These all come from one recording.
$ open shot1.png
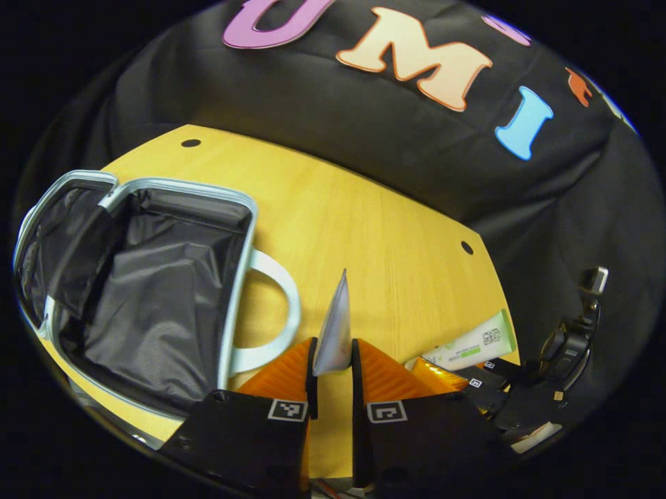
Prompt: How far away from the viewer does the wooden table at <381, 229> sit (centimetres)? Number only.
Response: 45.5

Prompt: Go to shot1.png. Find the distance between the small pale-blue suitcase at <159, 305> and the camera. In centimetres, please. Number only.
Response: 18.3

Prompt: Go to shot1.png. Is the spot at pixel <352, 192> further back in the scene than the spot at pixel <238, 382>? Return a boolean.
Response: true

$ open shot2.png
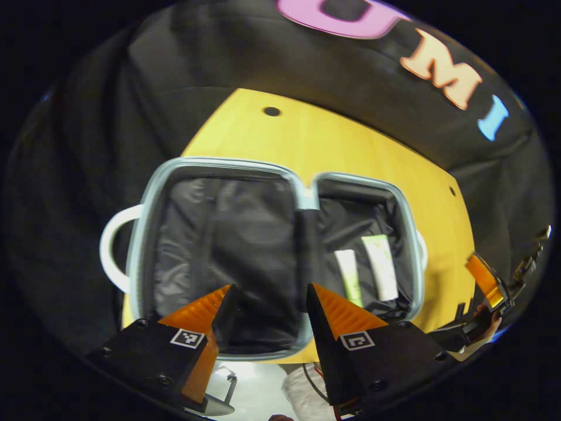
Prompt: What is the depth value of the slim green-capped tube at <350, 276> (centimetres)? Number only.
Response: 27.8

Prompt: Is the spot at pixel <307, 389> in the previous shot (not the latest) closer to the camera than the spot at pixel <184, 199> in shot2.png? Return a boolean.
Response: true

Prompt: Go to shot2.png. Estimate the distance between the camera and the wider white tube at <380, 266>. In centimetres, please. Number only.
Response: 29.1

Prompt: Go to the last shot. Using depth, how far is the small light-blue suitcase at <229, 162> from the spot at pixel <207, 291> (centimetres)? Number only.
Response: 20.4

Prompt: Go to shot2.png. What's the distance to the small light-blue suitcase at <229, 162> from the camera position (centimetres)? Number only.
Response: 26.1

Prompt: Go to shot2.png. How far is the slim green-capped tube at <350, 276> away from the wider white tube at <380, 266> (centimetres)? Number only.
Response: 6.8

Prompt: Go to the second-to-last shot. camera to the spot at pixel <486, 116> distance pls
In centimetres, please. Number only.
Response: 35.2

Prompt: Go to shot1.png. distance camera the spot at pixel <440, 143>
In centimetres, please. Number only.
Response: 44.8

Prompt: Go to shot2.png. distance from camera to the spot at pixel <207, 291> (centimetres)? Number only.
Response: 19.6

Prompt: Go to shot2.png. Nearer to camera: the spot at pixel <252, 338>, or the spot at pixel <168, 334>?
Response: spot at pixel <168, 334>

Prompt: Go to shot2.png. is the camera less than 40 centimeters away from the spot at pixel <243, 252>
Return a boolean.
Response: true

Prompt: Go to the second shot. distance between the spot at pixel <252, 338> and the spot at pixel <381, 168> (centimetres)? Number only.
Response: 52.8

